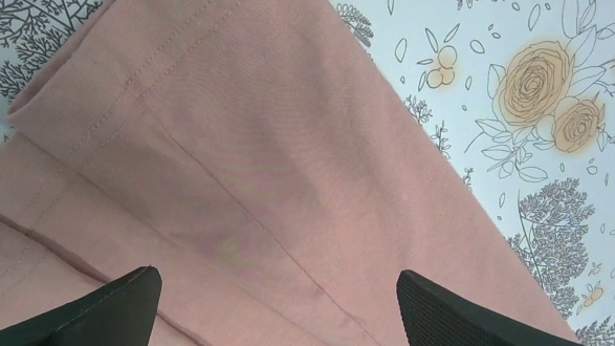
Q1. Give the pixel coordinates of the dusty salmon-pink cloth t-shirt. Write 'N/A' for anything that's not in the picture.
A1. (267,204)

